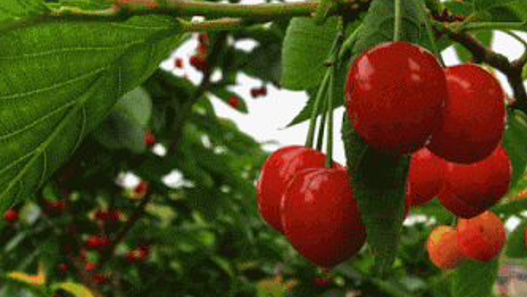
Question: How wide is the ripe red cherry at column 396, row 97, for grasping purposes in cm? Format: JSON
Answer: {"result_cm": 2}

Question: The ripe red cherry at column 396, row 97 is how far from the camera in cm? Format: JSON
Answer: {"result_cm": 14}

